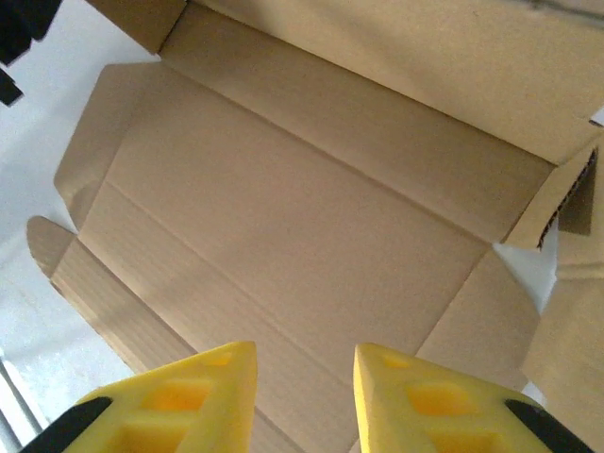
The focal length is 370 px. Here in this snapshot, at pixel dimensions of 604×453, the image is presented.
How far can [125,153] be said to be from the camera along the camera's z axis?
0.980ft

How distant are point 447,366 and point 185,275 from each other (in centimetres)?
18.0

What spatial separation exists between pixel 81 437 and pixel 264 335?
0.623ft

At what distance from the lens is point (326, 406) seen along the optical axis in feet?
0.723

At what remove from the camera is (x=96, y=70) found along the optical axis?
1.051 feet

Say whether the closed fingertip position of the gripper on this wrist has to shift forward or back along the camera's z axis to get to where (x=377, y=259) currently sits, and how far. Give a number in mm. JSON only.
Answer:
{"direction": "forward", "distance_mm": 122}

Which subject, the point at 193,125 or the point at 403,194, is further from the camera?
the point at 193,125

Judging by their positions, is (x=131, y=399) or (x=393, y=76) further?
(x=393, y=76)

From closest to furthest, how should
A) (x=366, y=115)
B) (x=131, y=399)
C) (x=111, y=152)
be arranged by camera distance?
(x=131, y=399) → (x=366, y=115) → (x=111, y=152)

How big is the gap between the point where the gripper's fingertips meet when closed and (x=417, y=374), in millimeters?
31

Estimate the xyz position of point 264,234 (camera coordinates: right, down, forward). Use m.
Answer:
(-0.023, 0.005, 0.245)

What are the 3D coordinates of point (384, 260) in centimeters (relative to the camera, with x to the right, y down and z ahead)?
(4.9, 2.0, 21.4)

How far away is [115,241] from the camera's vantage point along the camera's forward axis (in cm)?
29.6

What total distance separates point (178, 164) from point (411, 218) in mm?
173

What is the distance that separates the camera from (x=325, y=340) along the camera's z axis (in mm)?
224

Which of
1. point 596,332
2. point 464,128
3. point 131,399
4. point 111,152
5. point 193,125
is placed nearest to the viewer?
point 131,399

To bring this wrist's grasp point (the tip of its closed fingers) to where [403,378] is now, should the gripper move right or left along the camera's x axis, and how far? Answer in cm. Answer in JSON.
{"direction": "right", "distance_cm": 1.9}

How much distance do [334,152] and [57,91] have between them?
0.279 metres

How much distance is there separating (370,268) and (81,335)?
0.806ft

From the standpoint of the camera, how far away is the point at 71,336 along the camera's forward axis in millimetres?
307

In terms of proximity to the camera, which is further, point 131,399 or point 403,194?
point 403,194

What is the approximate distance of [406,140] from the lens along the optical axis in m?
0.215

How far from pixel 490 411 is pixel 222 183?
8.92 inches

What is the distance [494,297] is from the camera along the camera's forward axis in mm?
192

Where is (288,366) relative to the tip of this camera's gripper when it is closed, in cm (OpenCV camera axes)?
(-0.9, 5.4, 13.7)

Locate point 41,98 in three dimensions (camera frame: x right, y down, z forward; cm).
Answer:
(-24.4, -12.1, 34.6)

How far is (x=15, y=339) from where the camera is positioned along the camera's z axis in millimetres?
334
